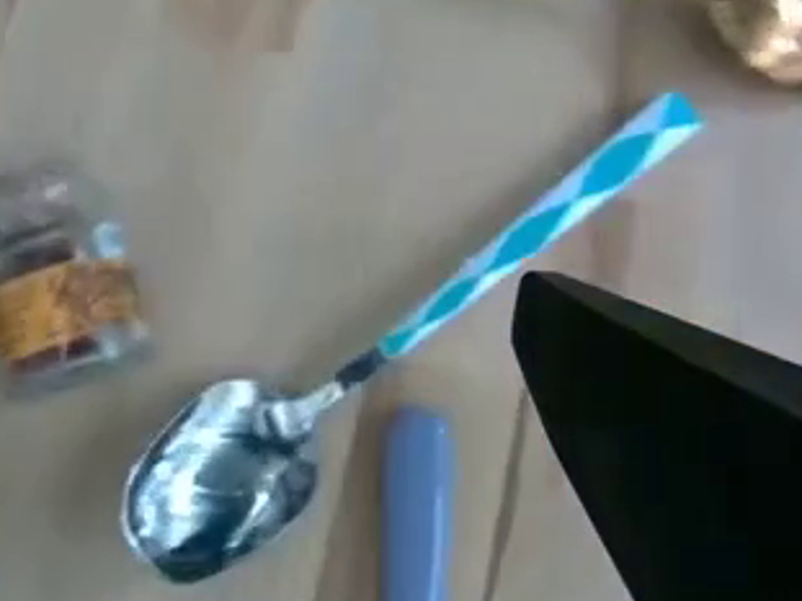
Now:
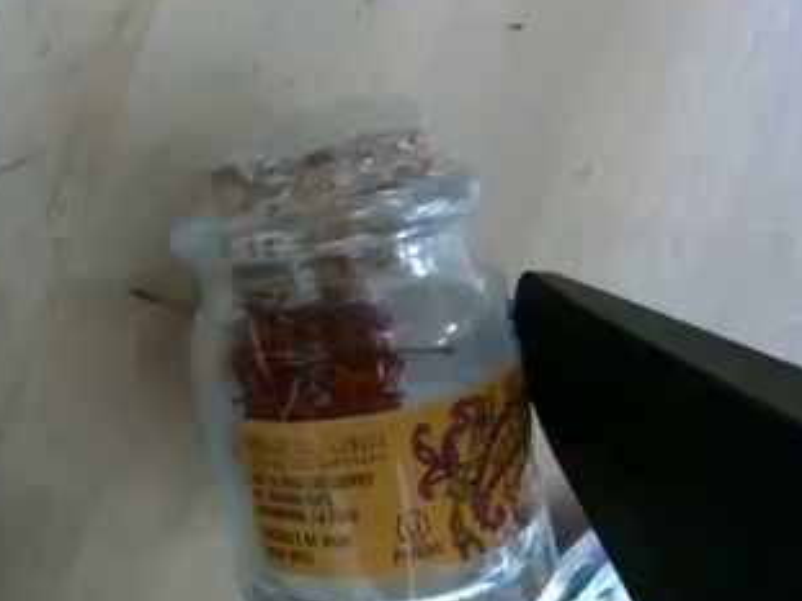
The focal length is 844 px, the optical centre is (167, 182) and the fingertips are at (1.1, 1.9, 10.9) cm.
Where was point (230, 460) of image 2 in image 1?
out of view
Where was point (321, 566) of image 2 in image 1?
[16, 350]
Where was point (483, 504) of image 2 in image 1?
[89, 314]
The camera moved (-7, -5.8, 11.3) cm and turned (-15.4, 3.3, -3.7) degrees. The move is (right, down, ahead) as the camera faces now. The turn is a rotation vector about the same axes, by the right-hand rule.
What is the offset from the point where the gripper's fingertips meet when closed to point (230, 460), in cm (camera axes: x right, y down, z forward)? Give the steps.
In image 1: out of view, so can't triangulate
Depth by eye ≈ 9.7 cm
Right of the camera = (x - centre x) · depth / focal length = (230 - 167) · 9.7 / 844 = 0.7 cm
Down from the camera = (y - centre y) · depth / focal length = (460 - 182) · 9.7 / 844 = 3.2 cm
Offset = (right, down, depth) - fingertips = (0.7, 3.2, 9.7) - (1.1, 1.9, 10.9) = (-0.4, 1.3, -1.2) cm
Between the fingers? yes
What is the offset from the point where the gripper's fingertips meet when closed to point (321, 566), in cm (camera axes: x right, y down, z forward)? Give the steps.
In image 1: (16, 350)
Lens distortion: small
Without the rotation = (16, 350) rotated by (15.4, -3.3, 3.7) degrees = (-35, 110)
Disparity in y = 110 - 566 = -456 px
Pixels from centre = 110 - 182 = -72 px
Depth = (focal length · move down - pixels from centre · move ahead) / disparity = (844 · (-5.8) - (-72) · 11.3) / (-456) = (-4895.2 - (-813.6)) / (-456) = -4081.6 / (-456) = 9.0 cm
Right of the camera = (x - centre x) · depth / focal length = (321 - 167) · 9.0 / 844 = 1.6 cm
Down from the camera = (y - centre y) · depth / focal length = (566 - 182) · 9.0 / 844 = 4.1 cm
Offset = (right, down, depth) - fingertips = (1.6, 4.1, 9.0) - (1.1, 1.9, 10.9) = (0.5, 2.2, -1.9) cm
Between the fingers? maybe
